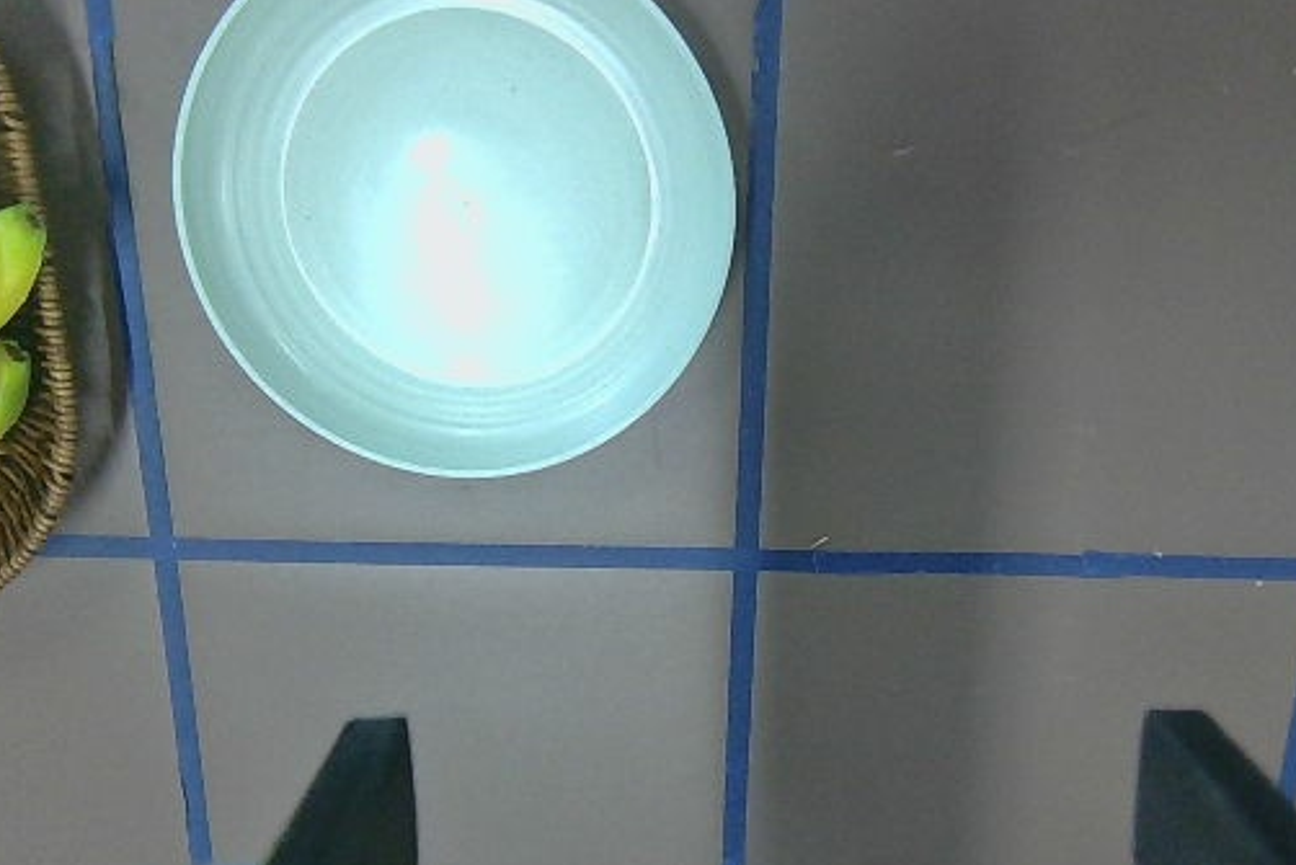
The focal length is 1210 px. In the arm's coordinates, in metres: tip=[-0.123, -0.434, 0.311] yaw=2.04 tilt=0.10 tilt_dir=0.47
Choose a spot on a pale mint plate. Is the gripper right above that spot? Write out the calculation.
Pale mint plate: at (455, 179)
Spot straight below the gripper: (732, 300)
Gap right in the image: about -0.100 m
Gap up in the image: about 0.048 m
Image right, in the arm's axes = (cos(yaw), sin(yaw)) = (cos(2.04), sin(2.04)) = (-0.452, 0.892)
Image up, in the arm's axes = (-sin(yaw), cos(yaw)) = (-0.892, -0.452)
Move = gap right * image right + gap up * image up = -0.100 * (-0.452, 0.892) + 0.048 * (-0.892, -0.452) = (0.002, -0.111) m
Goal = tip + move = (-0.123, -0.434) + (0.002, -0.111) = (-0.121, -0.545) m
Length of the move = sqrt(0.002^2 + (-0.111)^2) = 0.111 m
Lined up (within 0.02 m)? 0.111 >= 0.02, so no
